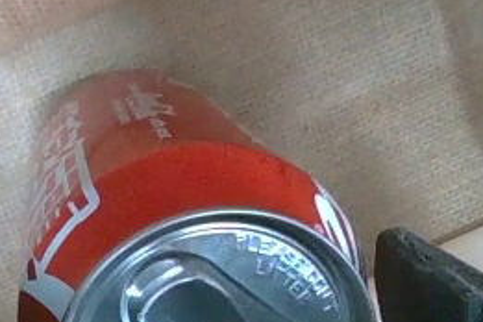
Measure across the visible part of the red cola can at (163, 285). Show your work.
Real span ≈ 5.9 cm
Edge pixels: (26, 270), (373, 310)
Apparent span = √((373 − 26)² + (310 − 270)²) = 349 px
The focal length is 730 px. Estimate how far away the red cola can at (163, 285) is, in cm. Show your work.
Distance from the camera = focal length × real span ÷ apparent span = 730 × 5.9 ÷ 349 = 12.3 cm
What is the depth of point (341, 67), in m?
0.223
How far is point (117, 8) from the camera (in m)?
0.206
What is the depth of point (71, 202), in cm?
12.5
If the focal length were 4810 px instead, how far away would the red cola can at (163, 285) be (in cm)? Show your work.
Distance from the camera = focal length × real span ÷ apparent span = 4810 × 5.9 ÷ 349 = 81.3 cm
